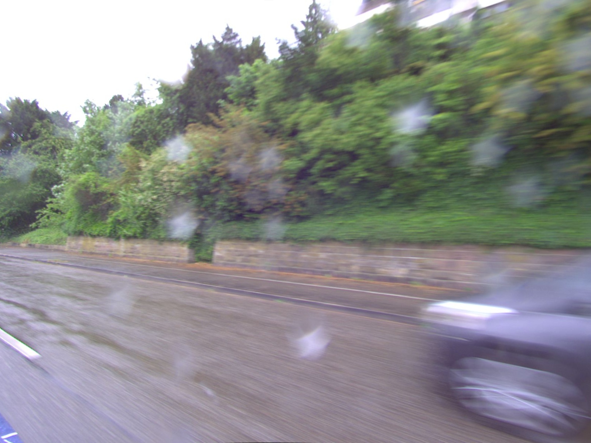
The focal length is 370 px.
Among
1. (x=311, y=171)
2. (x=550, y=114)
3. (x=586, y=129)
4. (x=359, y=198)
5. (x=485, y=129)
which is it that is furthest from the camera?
(x=311, y=171)

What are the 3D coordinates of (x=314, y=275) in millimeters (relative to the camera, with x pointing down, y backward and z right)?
(1485, -10486, 532)

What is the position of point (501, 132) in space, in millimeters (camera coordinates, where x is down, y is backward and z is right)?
(-2083, -9182, 4909)

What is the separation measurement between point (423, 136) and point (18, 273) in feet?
44.3

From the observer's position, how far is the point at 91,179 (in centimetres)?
1867

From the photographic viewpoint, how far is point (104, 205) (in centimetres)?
1808

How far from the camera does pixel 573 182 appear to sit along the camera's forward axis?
7560mm

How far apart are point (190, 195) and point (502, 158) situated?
10086 mm

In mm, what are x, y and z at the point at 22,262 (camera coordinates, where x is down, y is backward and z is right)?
(1872, -16538, -12846)

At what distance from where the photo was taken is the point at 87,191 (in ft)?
62.0

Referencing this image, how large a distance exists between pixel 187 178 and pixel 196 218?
5.71 feet

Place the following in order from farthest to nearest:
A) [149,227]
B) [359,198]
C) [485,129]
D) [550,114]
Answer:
[149,227], [359,198], [485,129], [550,114]

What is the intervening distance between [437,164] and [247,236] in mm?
6027

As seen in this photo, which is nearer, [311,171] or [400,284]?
[400,284]

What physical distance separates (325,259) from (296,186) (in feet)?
7.78

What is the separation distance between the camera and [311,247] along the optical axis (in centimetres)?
1070

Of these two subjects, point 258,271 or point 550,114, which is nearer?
point 550,114

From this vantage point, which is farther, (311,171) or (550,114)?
(311,171)

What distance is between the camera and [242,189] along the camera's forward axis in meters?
11.4

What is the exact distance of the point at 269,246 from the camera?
1168cm

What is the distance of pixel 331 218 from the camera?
10.8 m

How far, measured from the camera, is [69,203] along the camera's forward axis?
2198 centimetres

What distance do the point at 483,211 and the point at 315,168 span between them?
4377 millimetres
